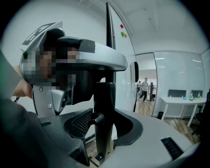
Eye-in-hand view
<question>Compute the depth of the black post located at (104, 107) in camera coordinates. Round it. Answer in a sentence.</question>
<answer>The camera sees the black post located at (104, 107) at a depth of 0.09 m.</answer>
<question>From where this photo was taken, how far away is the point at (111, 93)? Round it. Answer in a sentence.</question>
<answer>The estimated depth of the point at (111, 93) from the camera is 0.09 m.</answer>
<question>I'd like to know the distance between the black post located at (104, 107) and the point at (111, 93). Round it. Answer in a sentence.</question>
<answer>Going straight from the black post located at (104, 107) to the point at (111, 93) covers 0.03 m.</answer>
